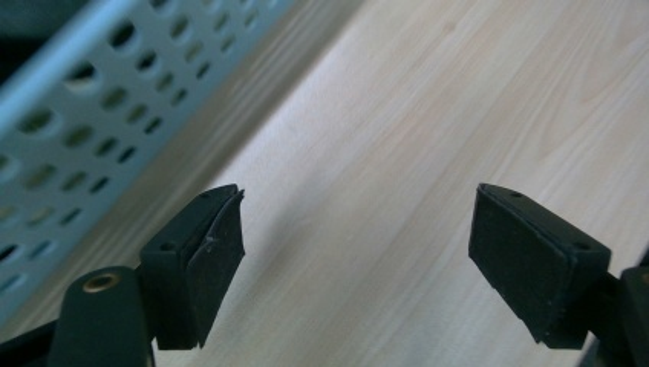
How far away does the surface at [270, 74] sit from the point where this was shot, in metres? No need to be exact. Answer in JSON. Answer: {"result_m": 0.16}
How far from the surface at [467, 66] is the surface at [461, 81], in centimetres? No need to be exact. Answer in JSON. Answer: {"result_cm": 1}
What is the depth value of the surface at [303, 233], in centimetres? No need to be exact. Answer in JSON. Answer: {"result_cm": 16}
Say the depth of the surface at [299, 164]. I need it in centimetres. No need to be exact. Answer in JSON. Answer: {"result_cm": 16}
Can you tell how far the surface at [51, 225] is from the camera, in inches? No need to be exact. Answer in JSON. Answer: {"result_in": 5}
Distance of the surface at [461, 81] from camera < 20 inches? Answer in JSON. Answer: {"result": true}
